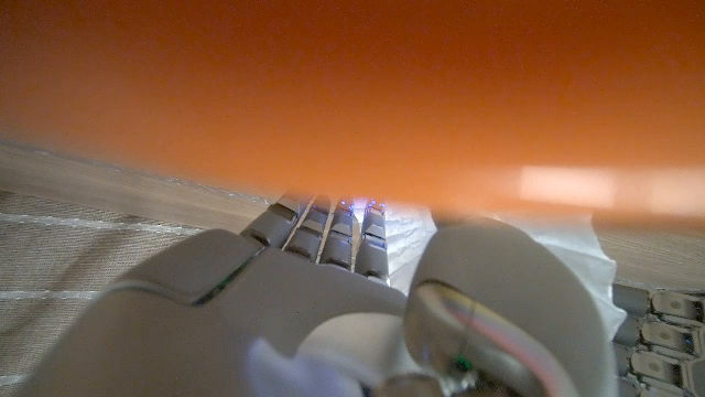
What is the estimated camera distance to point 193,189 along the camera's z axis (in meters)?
0.261

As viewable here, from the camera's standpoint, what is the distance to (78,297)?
0.400 metres

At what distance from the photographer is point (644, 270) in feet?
1.046

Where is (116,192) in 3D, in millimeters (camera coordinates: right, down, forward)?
(-305, -17, 313)

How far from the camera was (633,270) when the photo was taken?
1.064 ft

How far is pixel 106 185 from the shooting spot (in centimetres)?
29.6

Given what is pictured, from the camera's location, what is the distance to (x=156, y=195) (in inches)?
11.91

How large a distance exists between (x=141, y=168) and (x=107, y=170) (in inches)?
2.01

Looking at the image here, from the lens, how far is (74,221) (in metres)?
0.419

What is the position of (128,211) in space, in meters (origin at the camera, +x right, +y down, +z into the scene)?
(-0.377, 0.006, 0.408)

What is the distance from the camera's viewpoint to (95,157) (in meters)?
0.219
